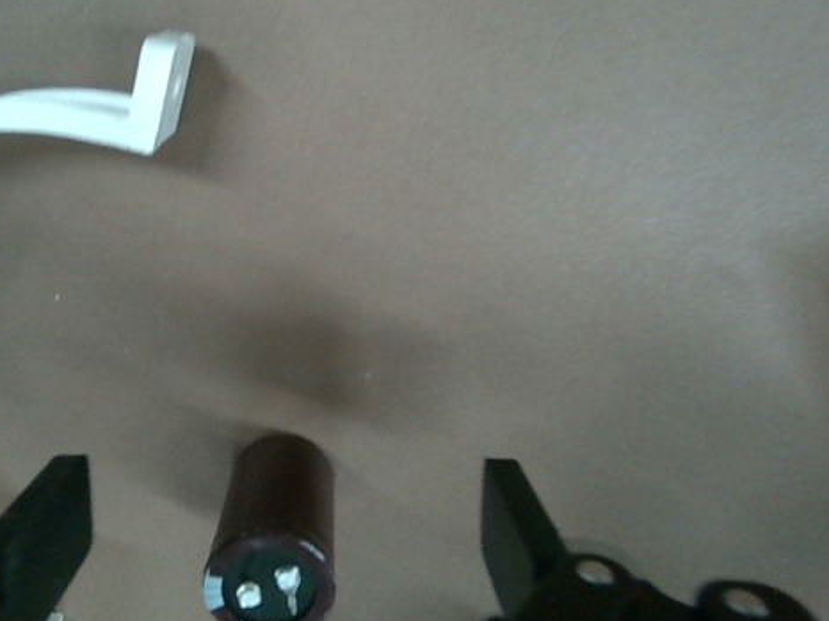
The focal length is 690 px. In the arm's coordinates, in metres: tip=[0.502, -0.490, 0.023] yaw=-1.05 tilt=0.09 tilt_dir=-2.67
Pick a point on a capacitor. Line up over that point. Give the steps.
Capacitor: at (274, 557)
Spot straight below the gripper: (286, 499)
Gap right in the picture ≈ -0.001 m
Gap up in the picture ≈ -0.003 m
Picture right, in the arm's axes = (cos(yaw), sin(yaw)) = (cos(-1.05), sin(-1.05)) = (0.498, -0.867)
Picture up, in the arm's axes = (-sin(yaw), cos(yaw)) = (0.867, 0.498)
Move = gap right * picture right + gap up * picture up = -0.001 * (0.498, -0.867) + (-0.003) * (0.867, 0.498) = (-0.003, -0.001) m
Target = tip + move = (0.502, -0.490) + (-0.003, -0.001) = (0.499, -0.491) m
Length of the move = sqrt((-0.003)^2 + (-0.001)^2) = 0.003 m
Lined up before moving (within 0.02 m)? 0.003 < 0.02, so yes
